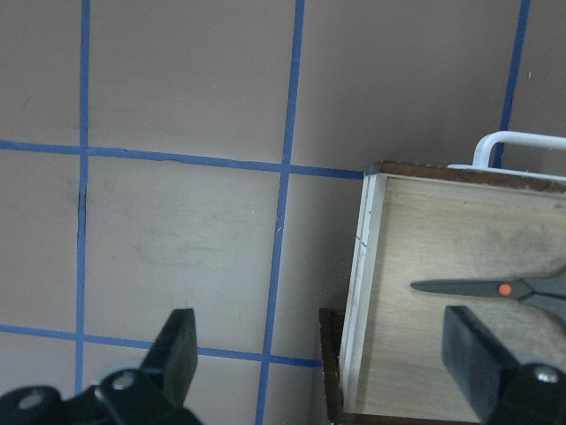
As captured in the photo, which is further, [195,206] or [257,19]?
[195,206]

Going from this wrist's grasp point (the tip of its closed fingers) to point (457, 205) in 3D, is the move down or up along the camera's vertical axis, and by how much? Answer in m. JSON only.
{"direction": "up", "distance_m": 0.044}

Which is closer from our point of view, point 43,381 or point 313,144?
point 313,144

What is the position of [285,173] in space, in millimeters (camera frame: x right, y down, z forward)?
(-6, -44, 483)

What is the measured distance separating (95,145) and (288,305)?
0.299 metres

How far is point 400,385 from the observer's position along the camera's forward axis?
0.376m

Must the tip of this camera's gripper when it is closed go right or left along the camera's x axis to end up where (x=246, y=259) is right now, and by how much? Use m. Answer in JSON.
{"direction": "left", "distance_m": 0.065}

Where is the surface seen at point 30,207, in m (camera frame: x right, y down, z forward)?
(-0.317, -0.005, 0.503)

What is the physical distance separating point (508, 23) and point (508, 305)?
0.992ft

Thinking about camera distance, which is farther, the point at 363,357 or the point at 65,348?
the point at 65,348

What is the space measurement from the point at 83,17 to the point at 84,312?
35.3 cm

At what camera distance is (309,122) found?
47.3 cm

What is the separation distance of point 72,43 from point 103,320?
0.334m

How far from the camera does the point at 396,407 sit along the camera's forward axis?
378 millimetres

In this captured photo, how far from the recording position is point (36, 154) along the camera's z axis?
0.492m

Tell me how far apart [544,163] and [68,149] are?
0.553 metres

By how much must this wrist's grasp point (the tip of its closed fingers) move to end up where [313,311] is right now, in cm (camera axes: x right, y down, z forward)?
(1.7, 8.4, 34.8)

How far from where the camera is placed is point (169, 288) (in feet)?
1.675

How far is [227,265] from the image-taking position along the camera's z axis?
1.650 ft

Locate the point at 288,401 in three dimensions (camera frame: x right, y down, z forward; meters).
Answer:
(-0.002, 0.242, 0.526)

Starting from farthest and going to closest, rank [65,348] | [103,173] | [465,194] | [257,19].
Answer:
[65,348]
[103,173]
[257,19]
[465,194]

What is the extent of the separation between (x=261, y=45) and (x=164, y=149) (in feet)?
0.532

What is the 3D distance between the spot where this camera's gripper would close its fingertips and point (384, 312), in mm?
232

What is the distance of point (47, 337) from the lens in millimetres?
528

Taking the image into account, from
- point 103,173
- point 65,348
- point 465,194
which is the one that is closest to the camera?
point 465,194

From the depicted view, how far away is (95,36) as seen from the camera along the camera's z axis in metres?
0.469

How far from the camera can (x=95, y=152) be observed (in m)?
0.489
